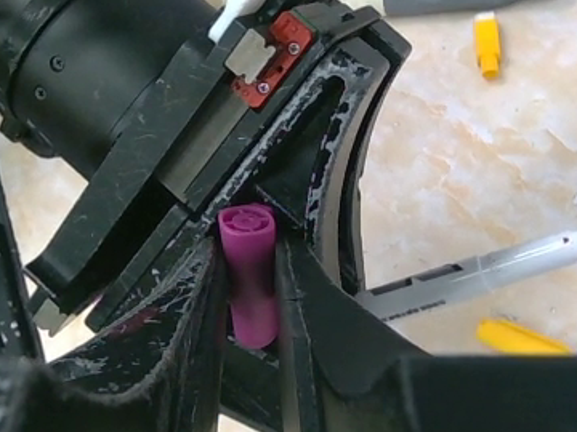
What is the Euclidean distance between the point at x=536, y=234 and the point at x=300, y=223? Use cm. about 21.0 centimeters
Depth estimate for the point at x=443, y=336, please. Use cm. about 30.6 centimeters
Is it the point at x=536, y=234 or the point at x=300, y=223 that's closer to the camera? the point at x=300, y=223
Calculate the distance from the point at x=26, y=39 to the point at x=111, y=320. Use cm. about 7.2 centimeters
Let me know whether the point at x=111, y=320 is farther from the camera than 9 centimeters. yes
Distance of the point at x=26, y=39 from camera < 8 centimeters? no
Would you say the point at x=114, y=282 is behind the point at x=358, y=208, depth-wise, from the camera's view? no
